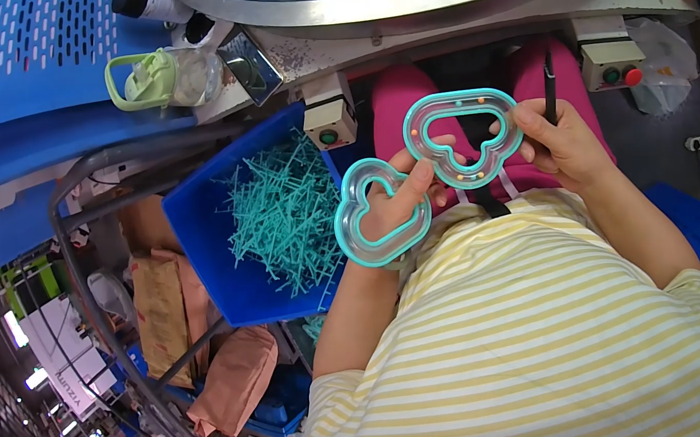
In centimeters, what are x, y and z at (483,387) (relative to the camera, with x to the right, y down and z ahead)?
(9.0, 12.1, 18.3)

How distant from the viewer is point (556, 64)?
0.381 m

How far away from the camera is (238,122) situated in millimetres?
1741

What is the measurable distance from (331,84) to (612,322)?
56.8 cm

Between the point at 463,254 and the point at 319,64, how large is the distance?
39.8 centimetres

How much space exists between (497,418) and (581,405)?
57 mm

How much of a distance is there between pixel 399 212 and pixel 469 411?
0.619 feet

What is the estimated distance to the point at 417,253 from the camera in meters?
0.405

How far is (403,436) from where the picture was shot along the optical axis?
0.598 ft

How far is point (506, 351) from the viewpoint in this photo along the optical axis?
18.9 cm

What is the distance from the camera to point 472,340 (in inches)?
8.22

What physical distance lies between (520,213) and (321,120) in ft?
1.290

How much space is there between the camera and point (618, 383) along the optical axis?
0.125m

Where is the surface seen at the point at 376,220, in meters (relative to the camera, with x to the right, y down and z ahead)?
(0.026, 0.002, 0.311)

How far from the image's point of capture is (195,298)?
1.586 metres

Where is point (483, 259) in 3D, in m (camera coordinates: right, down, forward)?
(0.128, 0.042, 0.282)

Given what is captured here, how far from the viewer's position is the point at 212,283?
113.8 cm

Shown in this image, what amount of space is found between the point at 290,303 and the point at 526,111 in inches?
41.52
